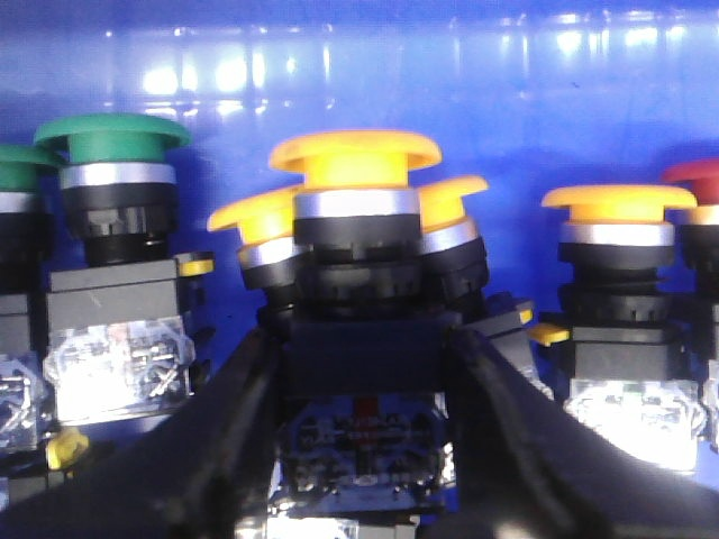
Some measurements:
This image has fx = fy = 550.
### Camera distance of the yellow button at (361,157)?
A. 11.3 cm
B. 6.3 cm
A

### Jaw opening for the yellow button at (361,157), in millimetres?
12 mm.

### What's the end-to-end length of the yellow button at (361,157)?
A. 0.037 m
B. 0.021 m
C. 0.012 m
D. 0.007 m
A

